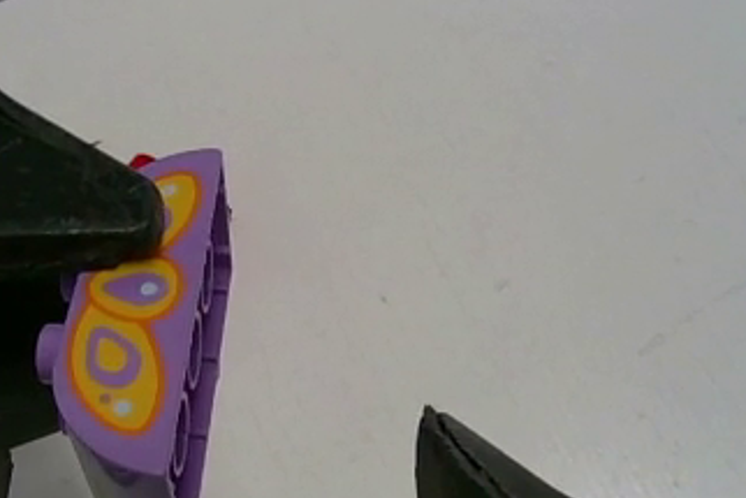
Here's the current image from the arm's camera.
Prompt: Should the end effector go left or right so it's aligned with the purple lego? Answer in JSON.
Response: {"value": "left"}

